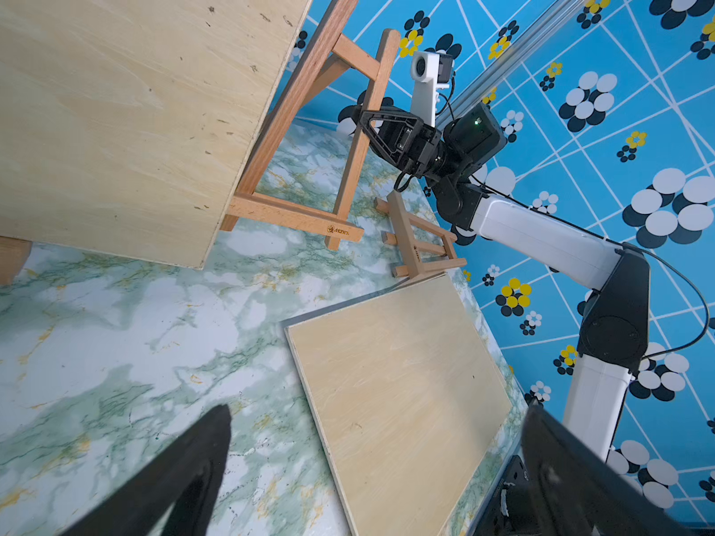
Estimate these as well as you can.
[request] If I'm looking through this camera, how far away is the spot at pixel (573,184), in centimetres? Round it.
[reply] 67
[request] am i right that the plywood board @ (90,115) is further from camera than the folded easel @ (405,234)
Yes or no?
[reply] no
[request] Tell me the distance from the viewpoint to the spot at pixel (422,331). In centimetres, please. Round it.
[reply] 58
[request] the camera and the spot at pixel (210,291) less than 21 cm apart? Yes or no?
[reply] no
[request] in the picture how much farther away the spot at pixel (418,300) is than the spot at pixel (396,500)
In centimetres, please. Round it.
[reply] 22
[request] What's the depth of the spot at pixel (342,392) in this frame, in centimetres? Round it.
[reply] 41
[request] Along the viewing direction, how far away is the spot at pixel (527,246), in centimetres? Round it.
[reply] 40
